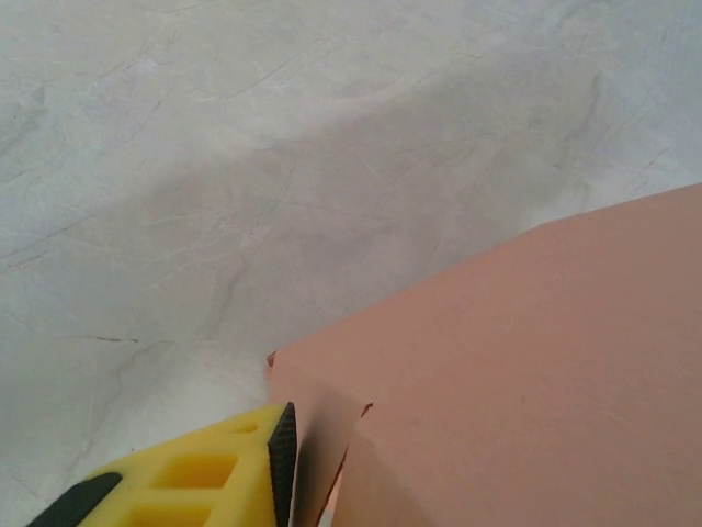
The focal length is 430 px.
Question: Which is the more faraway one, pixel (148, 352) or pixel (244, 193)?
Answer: Pixel (244, 193).

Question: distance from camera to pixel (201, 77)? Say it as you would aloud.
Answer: Twenty-four centimetres.

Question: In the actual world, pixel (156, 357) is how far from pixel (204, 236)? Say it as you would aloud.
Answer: Six centimetres.

